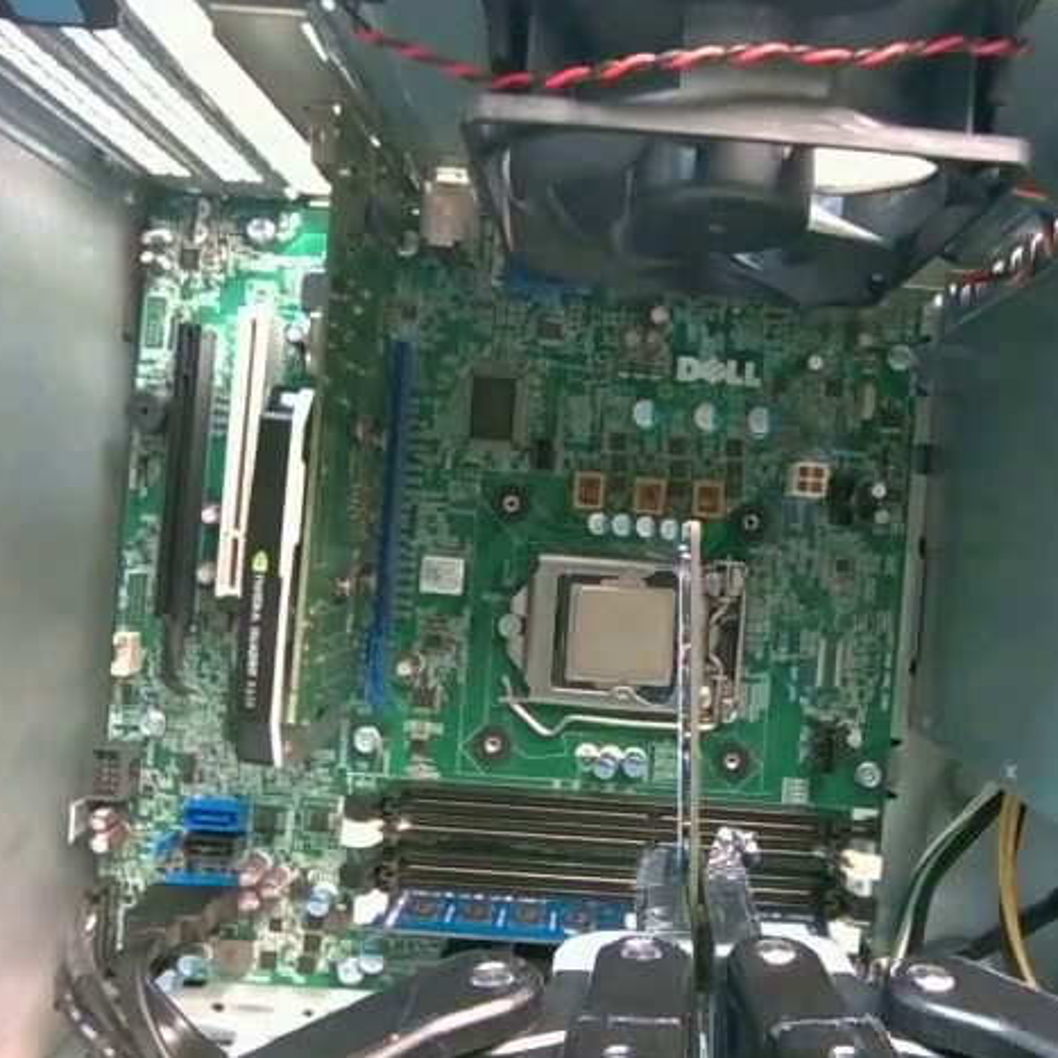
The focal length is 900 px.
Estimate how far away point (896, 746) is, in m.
0.294
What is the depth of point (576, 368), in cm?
28.2
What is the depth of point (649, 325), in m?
0.280
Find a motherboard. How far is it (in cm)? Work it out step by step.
Location: (422, 465)
Endpoints: (122, 535), (898, 630)
Apparent span = √((898 − 122)² + (630 − 535)²) = 782 px
True span ≈ 24.4 cm
Distance from the camera = focal length × true span / apparent span = 900 × 24.4 / 782 = 28.1 cm
